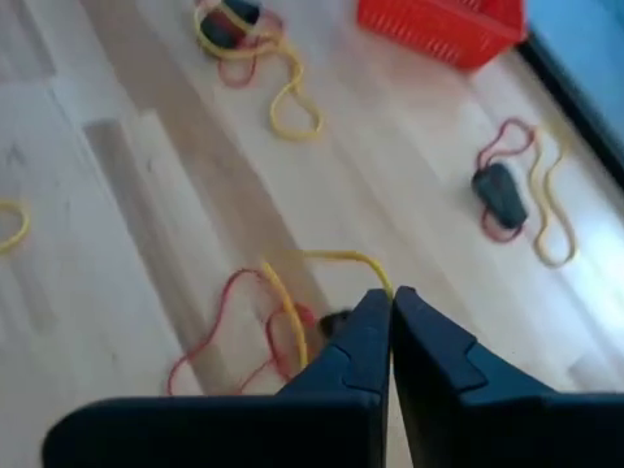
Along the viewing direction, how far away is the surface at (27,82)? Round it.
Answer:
0.28 m
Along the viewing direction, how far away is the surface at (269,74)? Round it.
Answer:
0.33 m
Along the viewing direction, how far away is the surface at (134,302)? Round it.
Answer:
0.24 m
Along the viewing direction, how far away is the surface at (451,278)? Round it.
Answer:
0.30 m
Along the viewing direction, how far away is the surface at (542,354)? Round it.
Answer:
0.29 m
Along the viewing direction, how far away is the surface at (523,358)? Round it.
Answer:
0.28 m
